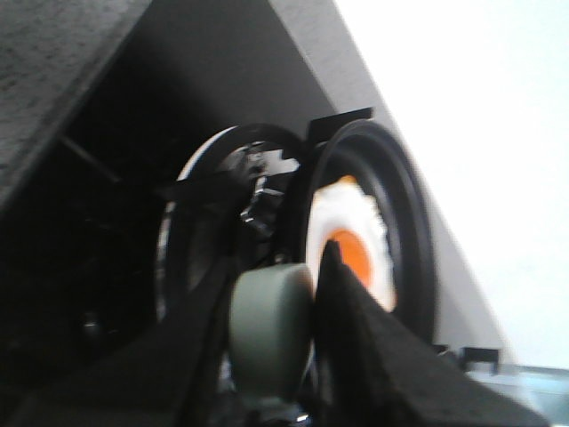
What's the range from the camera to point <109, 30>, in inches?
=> 8.4 inches
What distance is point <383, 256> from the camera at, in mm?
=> 267 millimetres
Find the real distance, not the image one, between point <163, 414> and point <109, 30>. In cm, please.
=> 20.5 centimetres
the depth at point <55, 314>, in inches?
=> 6.9 inches
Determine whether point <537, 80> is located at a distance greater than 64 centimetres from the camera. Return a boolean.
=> false
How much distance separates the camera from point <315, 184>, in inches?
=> 7.3 inches
